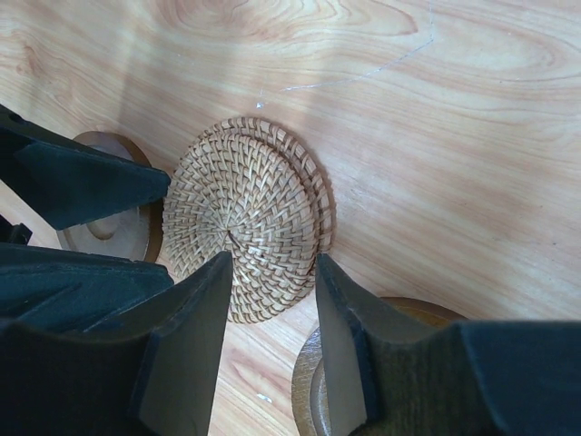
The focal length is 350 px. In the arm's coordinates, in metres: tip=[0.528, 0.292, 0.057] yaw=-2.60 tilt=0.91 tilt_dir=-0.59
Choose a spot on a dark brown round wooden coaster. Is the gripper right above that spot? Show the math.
Dark brown round wooden coaster: at (310, 388)
Where the gripper would land: (294, 254)
Gap right in the picture ≈ 0.005 m
Gap up in the picture ≈ -0.069 m
Picture right, in the arm's axes = (cos(yaw), sin(yaw)) = (cos(-2.60), sin(-2.60)) = (-0.857, -0.516)
Picture up, in the arm's axes = (-sin(yaw), cos(yaw)) = (0.516, -0.857)
Move = gap right × picture right + gap up × picture up = 0.005 × (-0.857, -0.516) + (-0.069) × (0.516, -0.857) = (-0.040, 0.057) m
New position = tip + move = (0.528, 0.292) + (-0.040, 0.057) = (0.488, 0.349) m
Distance to move = √((-0.040)² + 0.057²) = 0.070 m
Lined up (within 0.02 m)? 0.070 ≥ 0.02, so no
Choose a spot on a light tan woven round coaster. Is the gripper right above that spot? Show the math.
Light tan woven round coaster: at (237, 199)
Where the gripper would land: (294, 254)
Gap right in the picture ≈ -0.033 m
Gap up in the picture ≈ 0.025 m
Picture right, in the arm's axes = (cos(yaw), sin(yaw)) = (cos(-2.60), sin(-2.60)) = (-0.857, -0.516)
Picture up, in the arm's axes = (-sin(yaw), cos(yaw)) = (0.516, -0.857)
Move = gap right × picture right + gap up × picture up = -0.033 × (-0.857, -0.516) + 0.025 × (0.516, -0.857) = (0.041, -0.004) m
New position = tip + move = (0.528, 0.292) + (0.041, -0.004) = (0.569, 0.288) m
Distance to move = √(0.041² + (-0.004)²) = 0.041 m
Lined up (within 0.02 m)? 0.041 ≥ 0.02, so no
